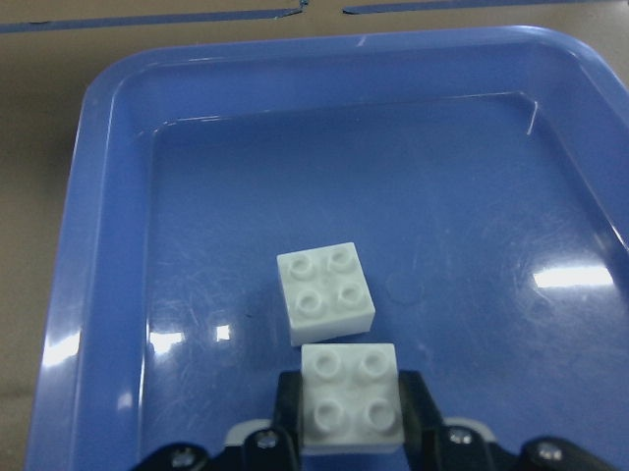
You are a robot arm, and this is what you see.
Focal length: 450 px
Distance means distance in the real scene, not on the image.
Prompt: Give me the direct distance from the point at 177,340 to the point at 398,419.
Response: approx. 9.8 cm

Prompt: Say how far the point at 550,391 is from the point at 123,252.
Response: approx. 17.9 cm

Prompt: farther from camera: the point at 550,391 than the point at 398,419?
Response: yes

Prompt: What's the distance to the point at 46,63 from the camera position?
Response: approx. 27.5 cm

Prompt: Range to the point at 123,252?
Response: approx. 18.9 cm

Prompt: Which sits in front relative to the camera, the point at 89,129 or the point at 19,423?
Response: the point at 19,423

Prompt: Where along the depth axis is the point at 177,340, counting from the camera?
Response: approx. 18.1 cm

